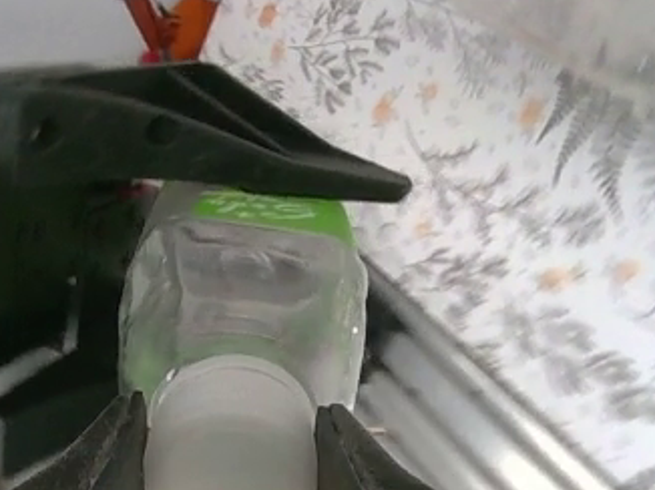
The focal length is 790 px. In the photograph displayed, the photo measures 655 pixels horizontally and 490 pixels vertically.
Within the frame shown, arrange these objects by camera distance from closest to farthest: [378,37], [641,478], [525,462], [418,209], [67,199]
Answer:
[67,199] < [641,478] < [525,462] < [418,209] < [378,37]

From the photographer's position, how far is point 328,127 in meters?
0.594

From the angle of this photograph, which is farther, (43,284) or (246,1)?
(246,1)

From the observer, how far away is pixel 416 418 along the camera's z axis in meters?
0.501

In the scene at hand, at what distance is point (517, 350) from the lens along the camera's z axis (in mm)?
455

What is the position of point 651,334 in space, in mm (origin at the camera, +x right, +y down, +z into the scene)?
(157, 44, 401)

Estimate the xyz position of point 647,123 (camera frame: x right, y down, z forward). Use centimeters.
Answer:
(15.8, -6.0, 41.8)

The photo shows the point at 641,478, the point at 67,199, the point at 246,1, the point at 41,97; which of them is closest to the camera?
the point at 41,97

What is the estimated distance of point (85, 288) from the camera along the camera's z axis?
228 millimetres

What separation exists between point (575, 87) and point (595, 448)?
0.633 ft

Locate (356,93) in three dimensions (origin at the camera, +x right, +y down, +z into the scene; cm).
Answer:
(1.9, -10.7, 57.8)

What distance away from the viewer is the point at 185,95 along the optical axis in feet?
0.765

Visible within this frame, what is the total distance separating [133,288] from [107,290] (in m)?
0.069

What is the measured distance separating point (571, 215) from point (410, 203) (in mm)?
116

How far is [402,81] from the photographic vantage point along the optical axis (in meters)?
0.546

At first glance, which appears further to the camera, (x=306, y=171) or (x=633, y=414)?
(x=633, y=414)

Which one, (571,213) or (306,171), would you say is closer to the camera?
(306,171)

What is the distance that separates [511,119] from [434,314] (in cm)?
12.4

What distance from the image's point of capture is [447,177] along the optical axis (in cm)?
50.7

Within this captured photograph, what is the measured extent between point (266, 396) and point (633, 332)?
0.314 meters

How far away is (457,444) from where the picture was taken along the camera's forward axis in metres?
0.477

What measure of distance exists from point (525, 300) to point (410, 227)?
0.326 ft

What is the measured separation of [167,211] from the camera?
0.194 m
